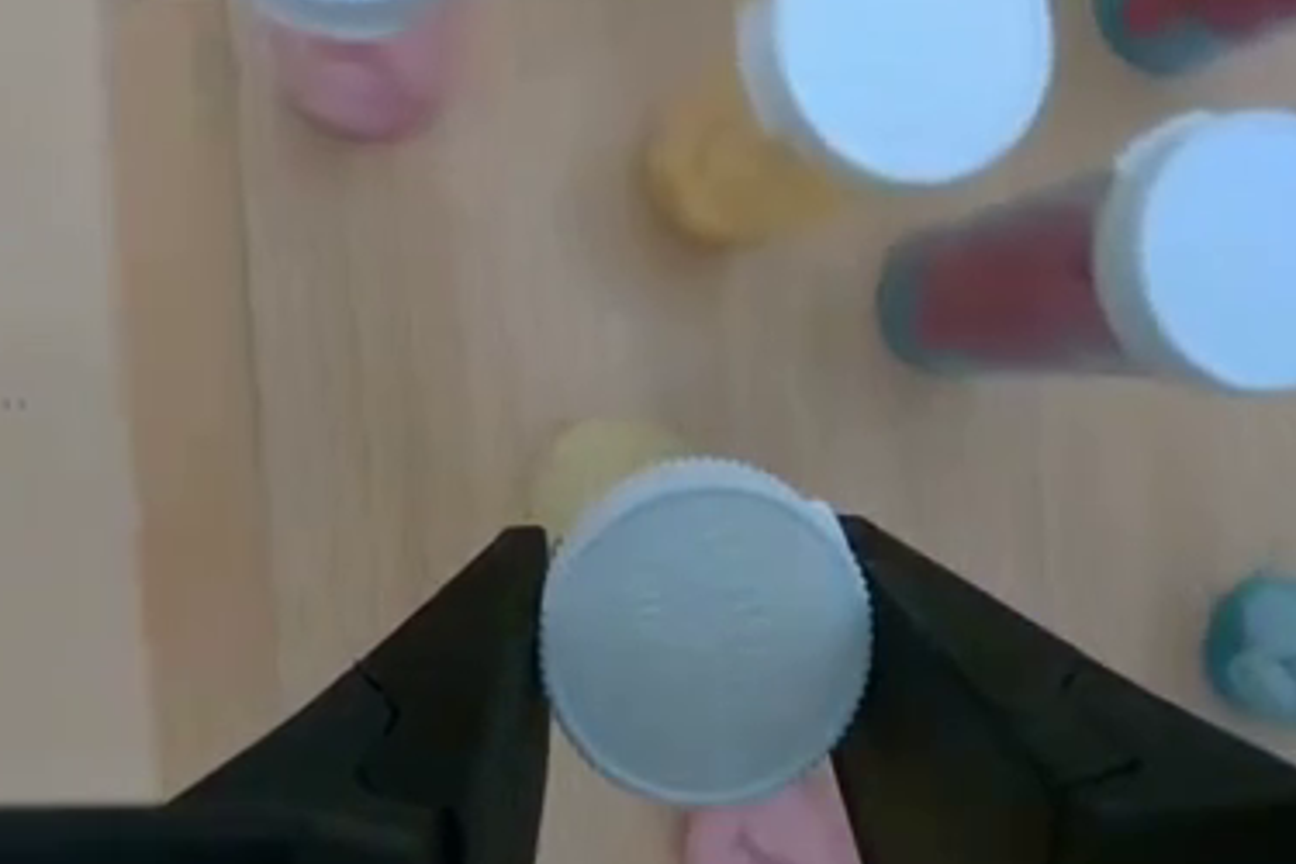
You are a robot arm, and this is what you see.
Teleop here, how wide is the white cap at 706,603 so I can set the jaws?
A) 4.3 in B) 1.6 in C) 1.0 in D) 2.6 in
C
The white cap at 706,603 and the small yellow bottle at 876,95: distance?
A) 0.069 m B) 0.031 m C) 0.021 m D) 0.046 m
D
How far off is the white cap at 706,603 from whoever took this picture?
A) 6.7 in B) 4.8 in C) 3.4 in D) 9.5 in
C
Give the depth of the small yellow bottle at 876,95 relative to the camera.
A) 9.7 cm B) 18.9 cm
A
